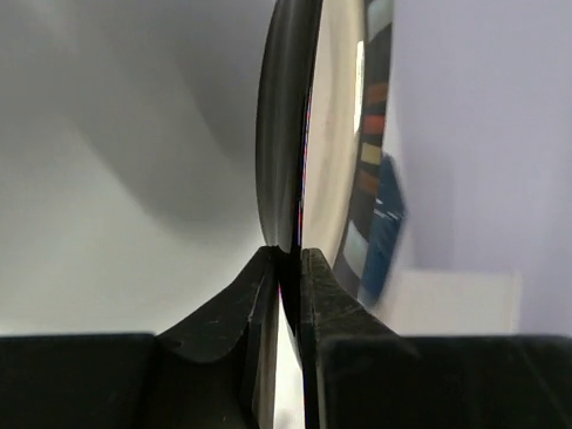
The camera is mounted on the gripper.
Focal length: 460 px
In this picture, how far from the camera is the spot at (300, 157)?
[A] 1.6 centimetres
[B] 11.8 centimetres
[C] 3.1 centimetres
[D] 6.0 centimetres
B

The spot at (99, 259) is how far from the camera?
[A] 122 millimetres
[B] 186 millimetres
B

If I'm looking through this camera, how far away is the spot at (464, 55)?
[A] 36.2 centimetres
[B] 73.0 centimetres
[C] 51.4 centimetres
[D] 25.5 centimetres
C

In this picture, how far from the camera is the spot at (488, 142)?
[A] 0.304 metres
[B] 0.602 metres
B

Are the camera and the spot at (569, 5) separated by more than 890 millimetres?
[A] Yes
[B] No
B

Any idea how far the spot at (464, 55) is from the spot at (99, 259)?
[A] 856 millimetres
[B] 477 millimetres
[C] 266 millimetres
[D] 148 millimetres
B

